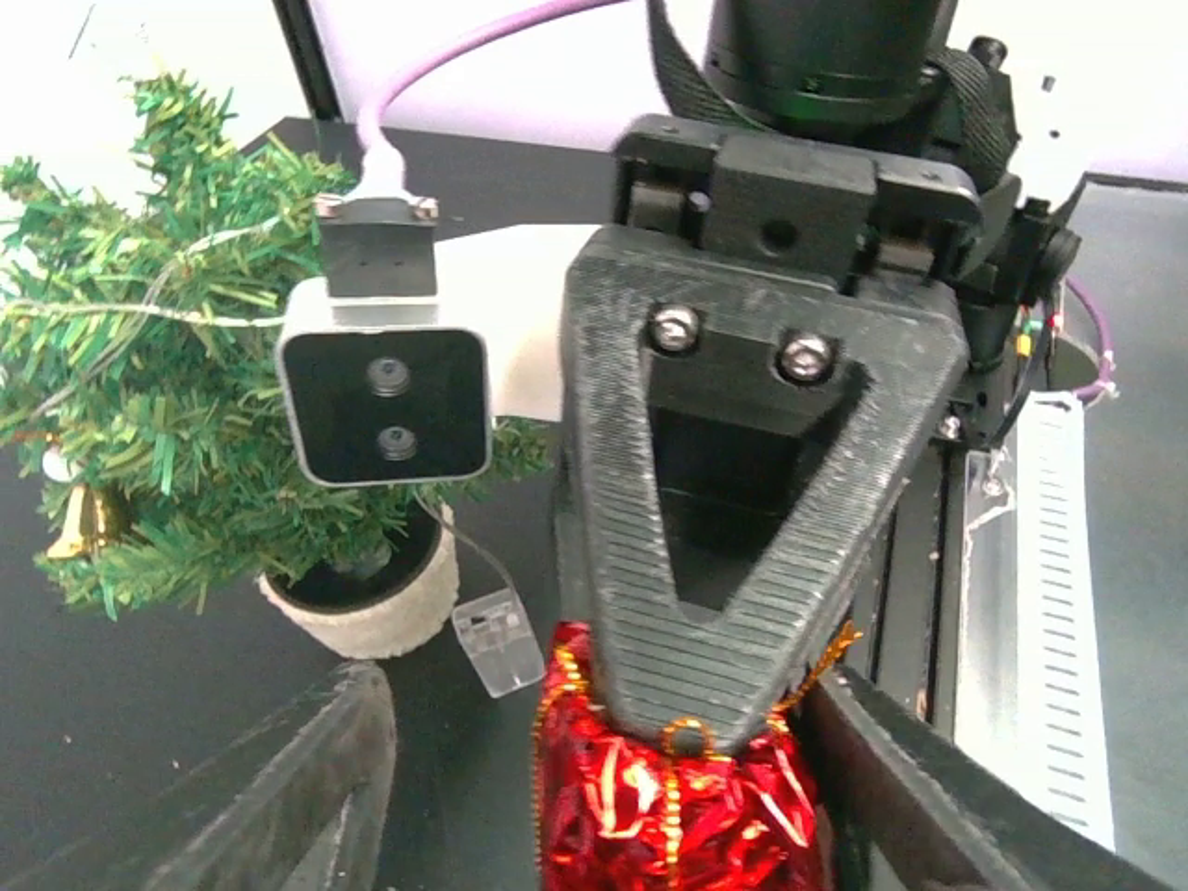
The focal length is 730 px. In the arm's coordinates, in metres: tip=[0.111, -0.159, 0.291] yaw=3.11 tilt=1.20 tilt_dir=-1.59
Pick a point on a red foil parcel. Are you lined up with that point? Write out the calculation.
Red foil parcel: pixel (633, 815)
Going straight down, the gripper lands at: (600, 703)
Offset right in the image ~ 0.005 m
Offset up in the image ~ -0.018 m
Image right, in the arm's axes = (cos(yaw), sin(yaw)) = (cos(3.11), sin(3.11)) = (-1.000, 0.032)
Image up, in the arm's axes = (-sin(yaw), cos(yaw)) = (-0.032, -1.000)
Move = offset right * image right + offset up * image up = 0.005 * (-1.000, 0.032) + (-0.018) * (-0.032, -1.000) = (-0.004, 0.018) m
Goal = tip + move = (0.111, -0.159) + (-0.004, 0.018) = (0.107, -0.141) m
Length of the move = sqrt((-0.004)**2 + 0.018**2) = 0.018 m
Lined up (within 0.02 m)? 0.018 < 0.02, so yes
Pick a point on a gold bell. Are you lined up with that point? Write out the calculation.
Gold bell: pixel (93, 528)
Going straight down, the gripper lands at: (600, 703)
Offset right in the image ~ -0.202 m
Offset up in the image ~ 0.125 m
Image right, in the arm's axes = (cos(yaw), sin(yaw)) = (cos(3.11), sin(3.11)) = (-1.000, 0.032)
Image up, in the arm's axes = (-sin(yaw), cos(yaw)) = (-0.032, -1.000)
Move = offset right * image right + offset up * image up = -0.202 * (-1.000, 0.032) + 0.125 * (-0.032, -1.000) = (0.198, -0.131) m
Goal = tip + move = (0.111, -0.159) + (0.198, -0.131) = (0.309, -0.290) m
Length of the move = sqrt(0.198**2 + (-0.131)**2) = 0.237 m
Lined up (within 0.02 m)? 0.237 >= 0.02, so no
